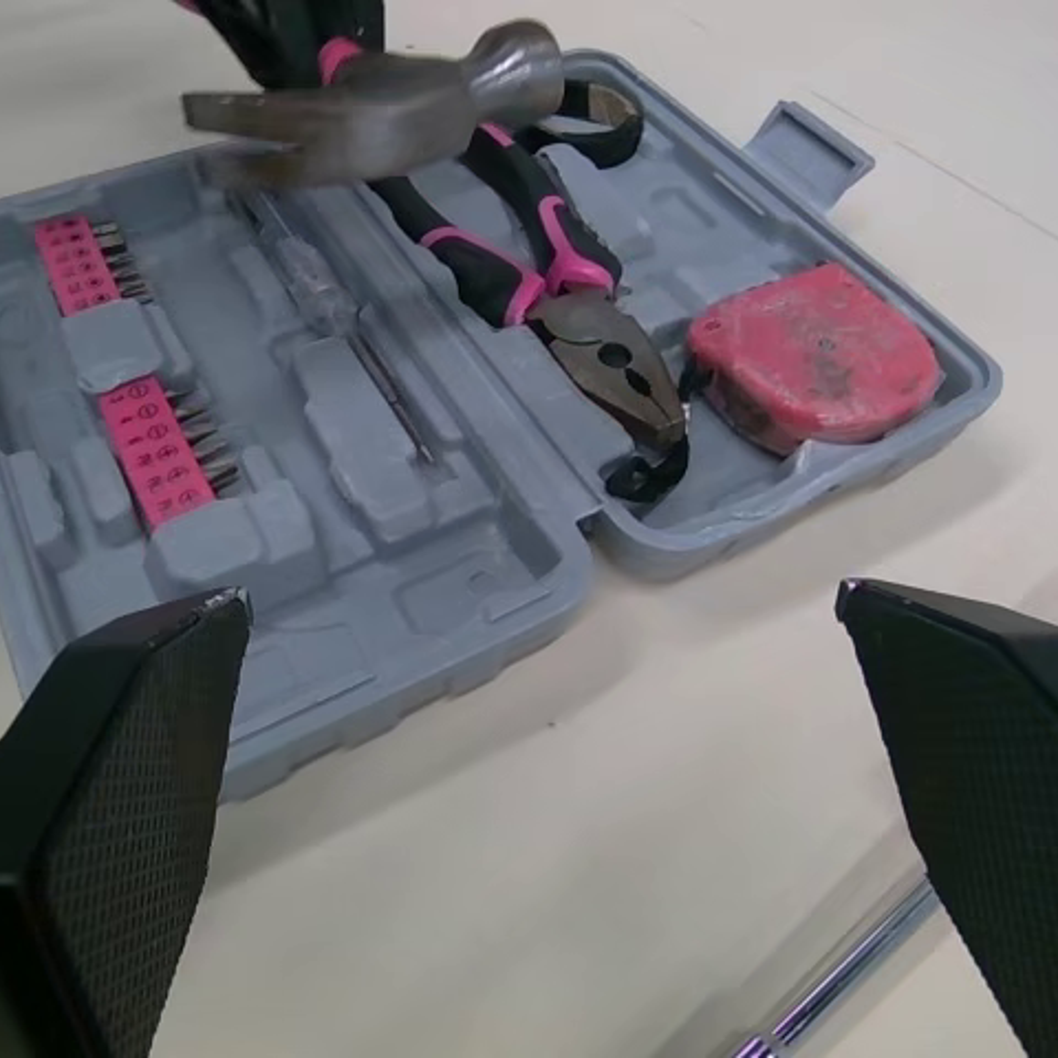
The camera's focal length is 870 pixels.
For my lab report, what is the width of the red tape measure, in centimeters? About 6.0 centimeters across.
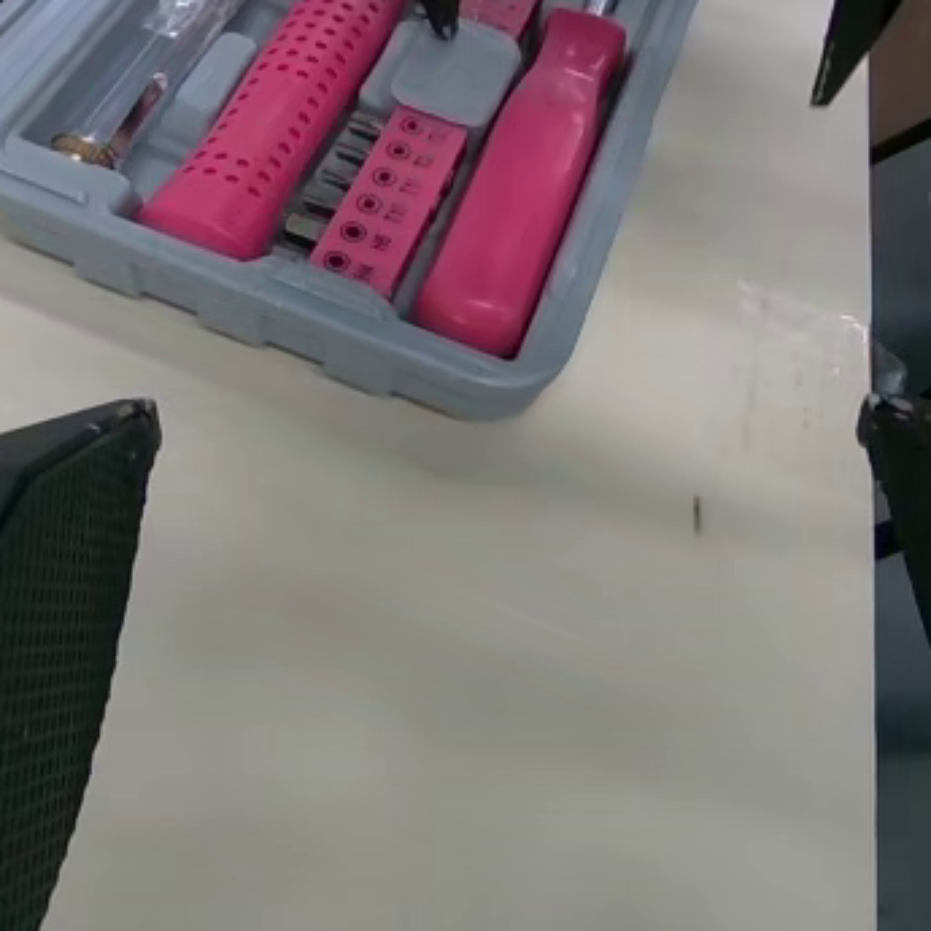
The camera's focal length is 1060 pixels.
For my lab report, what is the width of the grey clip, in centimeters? About 2.2 centimeters across.
